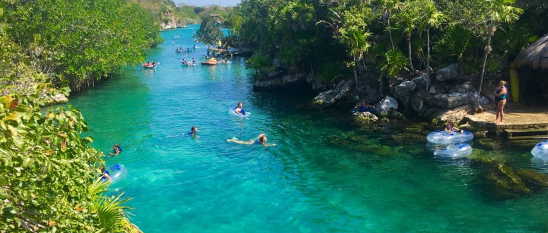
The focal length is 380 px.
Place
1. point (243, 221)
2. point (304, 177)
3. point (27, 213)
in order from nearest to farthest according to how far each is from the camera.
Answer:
point (27, 213), point (243, 221), point (304, 177)

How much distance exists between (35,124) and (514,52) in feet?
89.0

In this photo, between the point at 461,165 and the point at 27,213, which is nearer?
the point at 27,213

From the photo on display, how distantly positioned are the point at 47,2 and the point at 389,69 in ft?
98.3

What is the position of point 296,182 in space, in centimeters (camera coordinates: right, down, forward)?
(103, 305, 1746)

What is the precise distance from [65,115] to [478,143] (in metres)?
20.2

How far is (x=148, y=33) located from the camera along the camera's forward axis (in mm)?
76966

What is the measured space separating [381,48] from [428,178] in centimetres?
1346

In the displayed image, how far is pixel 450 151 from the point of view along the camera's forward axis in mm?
19083

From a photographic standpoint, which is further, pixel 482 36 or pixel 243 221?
pixel 482 36

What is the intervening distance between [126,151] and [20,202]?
632 inches

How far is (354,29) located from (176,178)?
1691 centimetres

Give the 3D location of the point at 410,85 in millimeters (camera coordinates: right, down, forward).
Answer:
(9434, -2180, 26461)

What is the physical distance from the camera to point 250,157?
68.0ft

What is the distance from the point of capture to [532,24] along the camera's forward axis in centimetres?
2461

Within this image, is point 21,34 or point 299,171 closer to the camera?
point 299,171

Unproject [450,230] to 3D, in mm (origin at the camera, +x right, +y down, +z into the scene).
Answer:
(6032, 3907, 13020)

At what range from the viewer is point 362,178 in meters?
17.6

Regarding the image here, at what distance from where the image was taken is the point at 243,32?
2610 inches

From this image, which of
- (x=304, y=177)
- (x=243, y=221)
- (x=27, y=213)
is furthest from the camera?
(x=304, y=177)

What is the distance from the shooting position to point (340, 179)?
17594mm

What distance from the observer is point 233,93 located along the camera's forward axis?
128 ft

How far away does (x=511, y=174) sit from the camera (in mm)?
16523
